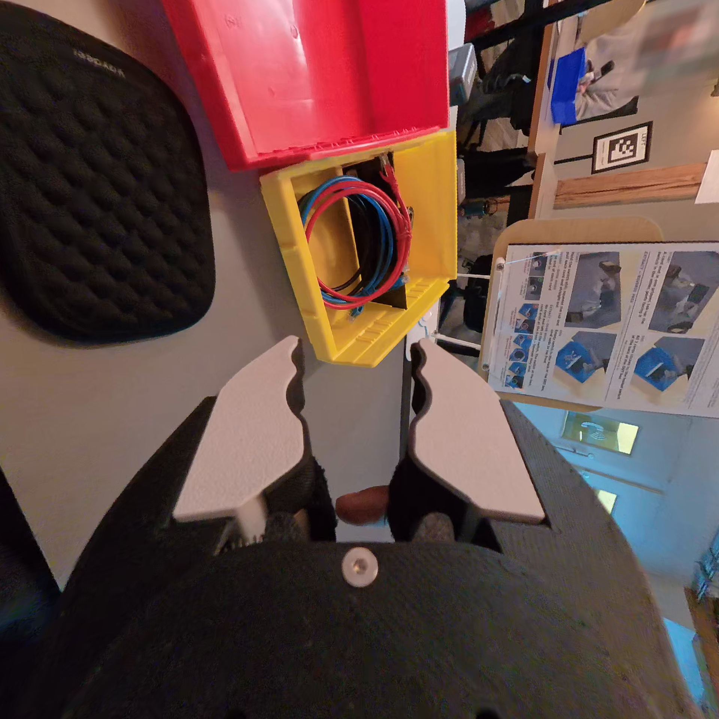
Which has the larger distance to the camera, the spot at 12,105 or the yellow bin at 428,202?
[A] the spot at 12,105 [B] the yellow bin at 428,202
B
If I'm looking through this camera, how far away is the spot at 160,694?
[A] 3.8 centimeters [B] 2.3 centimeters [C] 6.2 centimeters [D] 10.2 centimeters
A
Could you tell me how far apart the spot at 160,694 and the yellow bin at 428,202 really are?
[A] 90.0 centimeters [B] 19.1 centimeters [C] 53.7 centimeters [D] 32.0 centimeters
C
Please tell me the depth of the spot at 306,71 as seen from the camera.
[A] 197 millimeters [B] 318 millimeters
B
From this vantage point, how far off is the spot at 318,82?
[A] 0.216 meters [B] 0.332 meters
B
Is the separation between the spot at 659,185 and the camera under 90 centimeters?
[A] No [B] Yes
A
